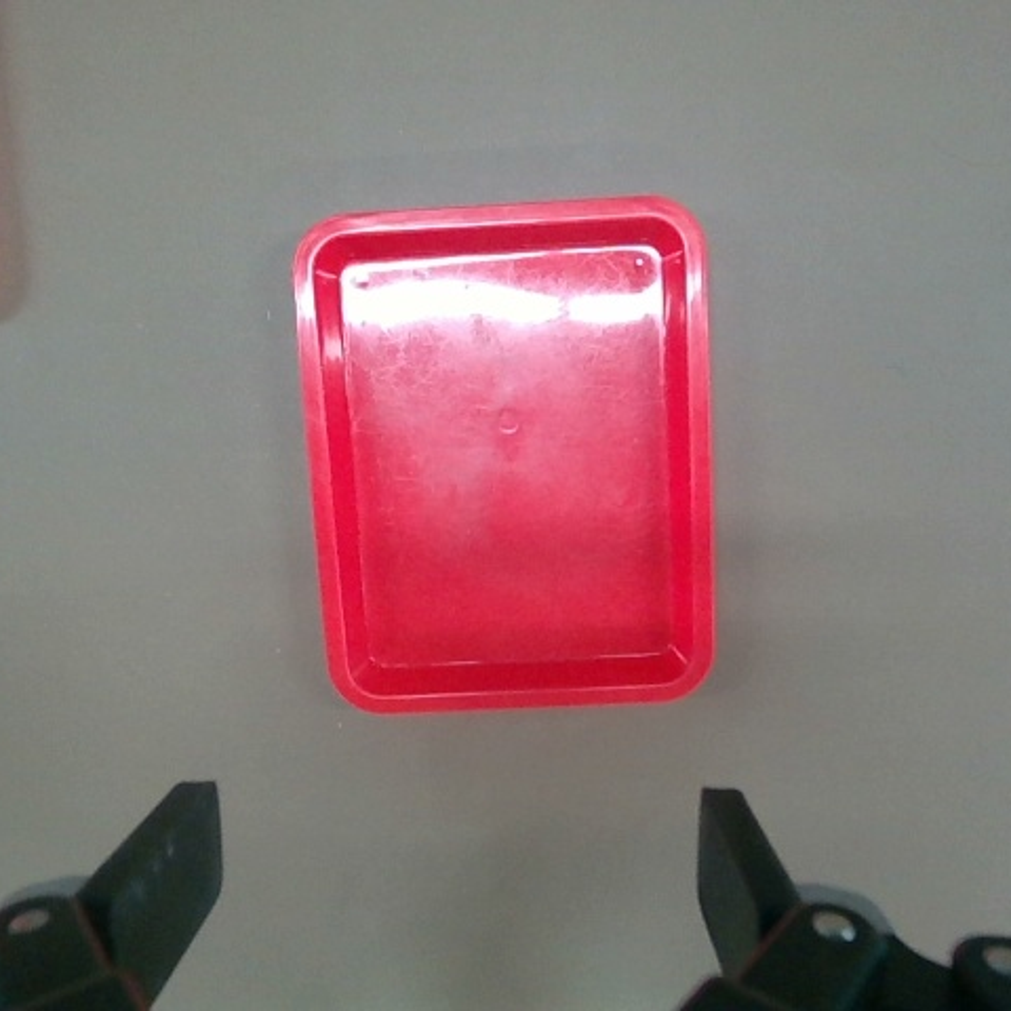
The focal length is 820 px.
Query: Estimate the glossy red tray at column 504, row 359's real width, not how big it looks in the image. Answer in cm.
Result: approx. 26.2 cm
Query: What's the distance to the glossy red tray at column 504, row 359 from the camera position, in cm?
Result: approx. 55.5 cm
